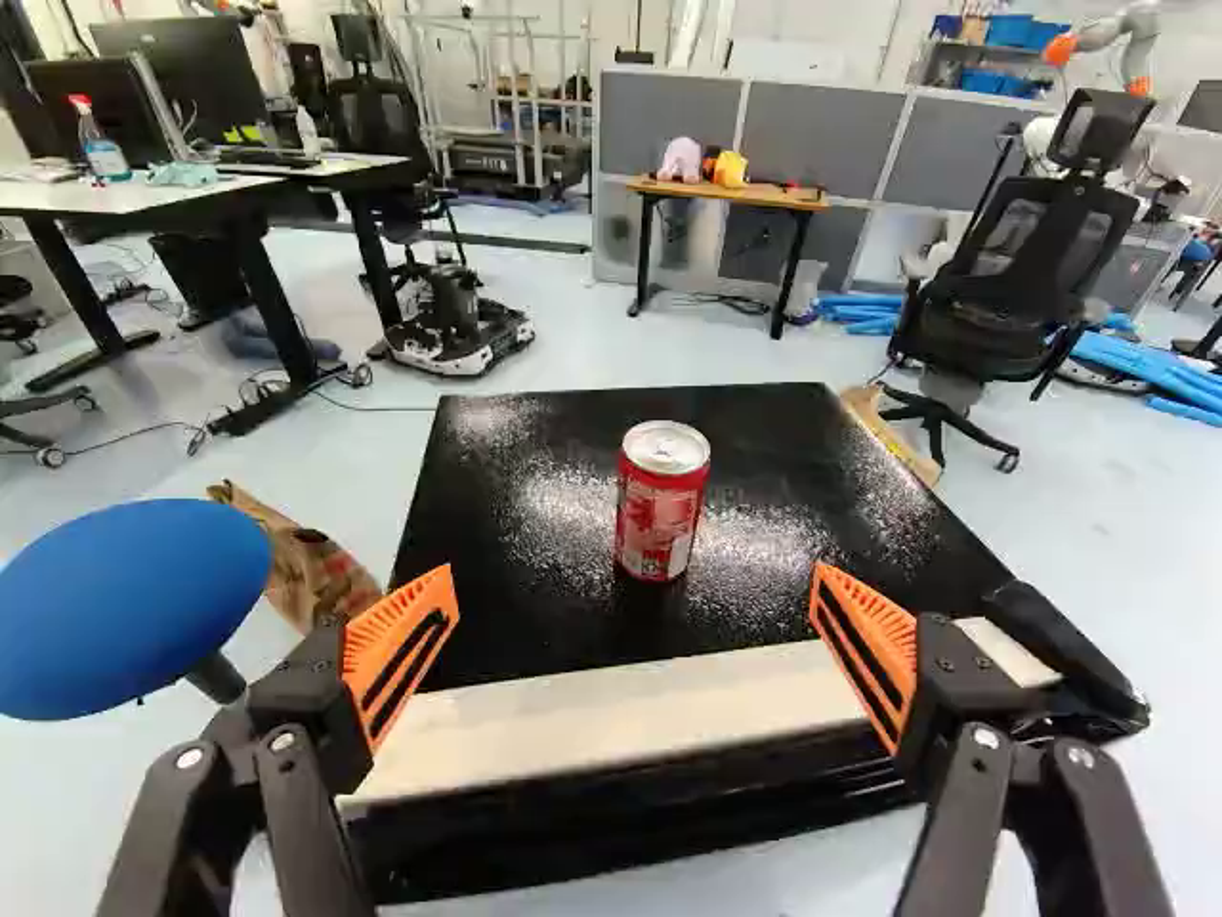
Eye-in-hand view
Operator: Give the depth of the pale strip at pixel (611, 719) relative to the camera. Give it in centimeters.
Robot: 25.6 centimeters.
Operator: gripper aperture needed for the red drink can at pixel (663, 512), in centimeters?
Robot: 5.4 centimeters.
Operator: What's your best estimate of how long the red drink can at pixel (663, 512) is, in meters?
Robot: 0.116 meters.
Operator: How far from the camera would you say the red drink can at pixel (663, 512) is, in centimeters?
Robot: 29.0 centimeters.
